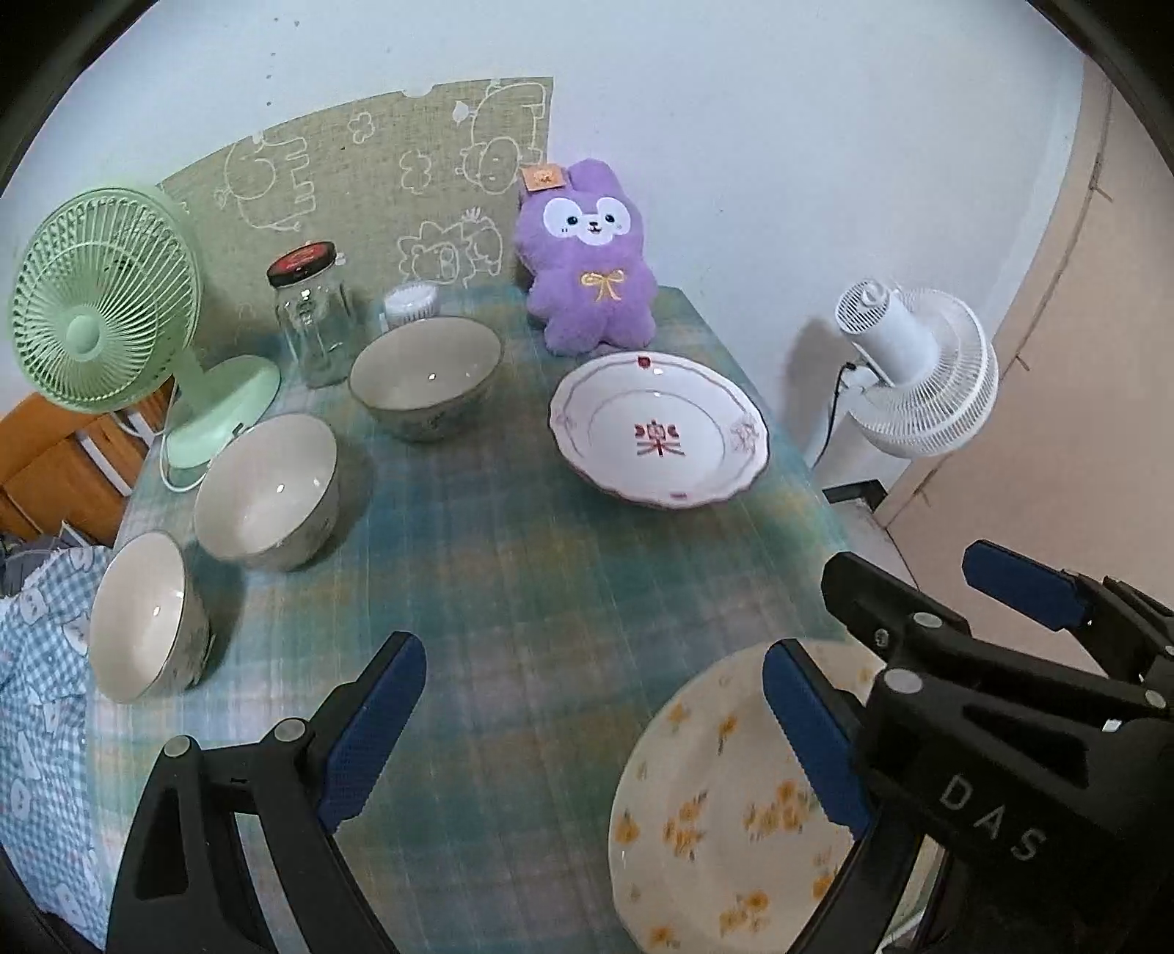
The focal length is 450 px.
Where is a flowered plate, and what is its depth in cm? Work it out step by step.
Pixel: (654, 428)
Endpoints: (550, 411), (767, 448)
Span in pixels = √((767 - 550)² + (448 - 411)²) = 220 px
True span ≈ 17.3 cm
Depth = focal length · true span / span in pixels = 450 · 17.3 / 220 = 35.4 cm
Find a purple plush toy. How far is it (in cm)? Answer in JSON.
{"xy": [580, 233], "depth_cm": 37.7}
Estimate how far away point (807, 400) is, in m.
0.831
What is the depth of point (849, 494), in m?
1.252
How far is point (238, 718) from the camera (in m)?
0.212
